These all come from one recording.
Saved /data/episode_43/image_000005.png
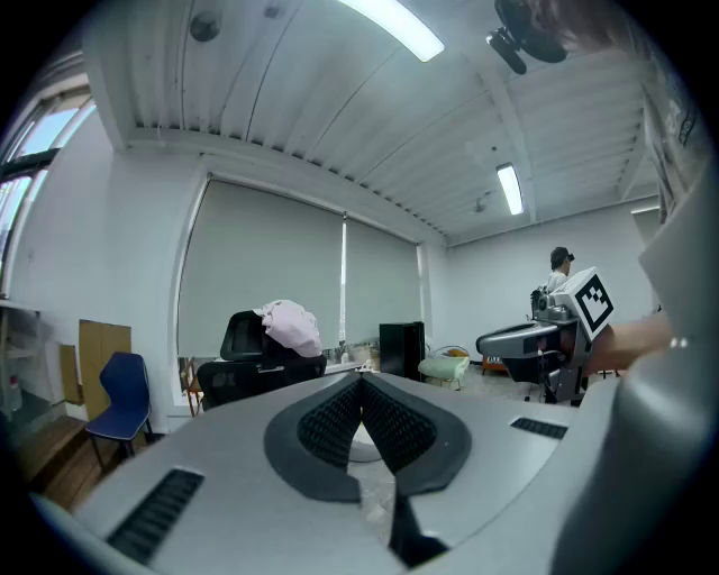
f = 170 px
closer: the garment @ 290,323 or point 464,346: the garment @ 290,323
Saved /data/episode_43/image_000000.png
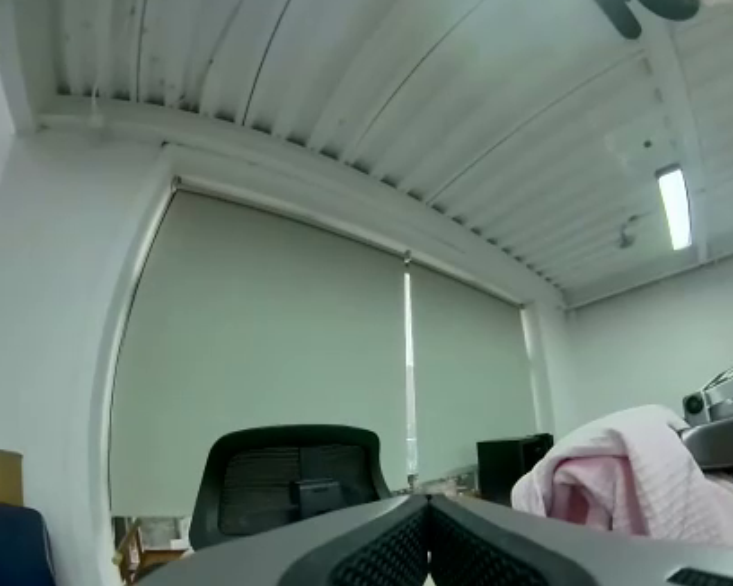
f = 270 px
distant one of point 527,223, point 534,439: point 527,223
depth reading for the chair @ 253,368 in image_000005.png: 51 centimeters
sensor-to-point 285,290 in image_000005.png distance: 177 centimeters
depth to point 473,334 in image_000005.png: 318 centimeters
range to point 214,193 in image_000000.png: 178 centimeters
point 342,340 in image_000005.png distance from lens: 212 centimeters
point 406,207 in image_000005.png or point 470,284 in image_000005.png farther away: point 470,284 in image_000005.png
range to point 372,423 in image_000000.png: 163 centimeters
